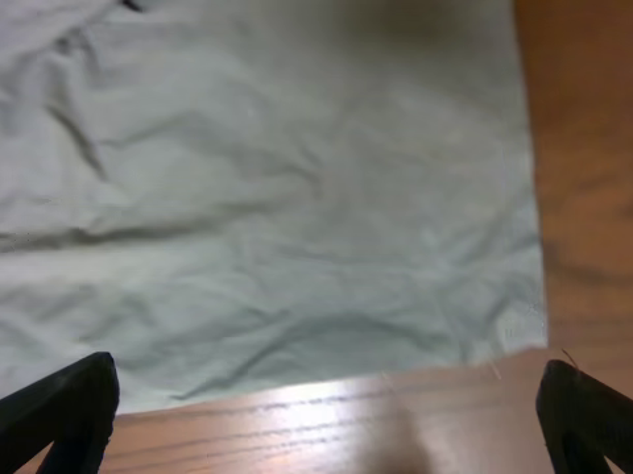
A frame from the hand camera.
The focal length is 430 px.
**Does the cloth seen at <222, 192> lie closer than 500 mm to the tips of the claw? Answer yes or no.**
Yes

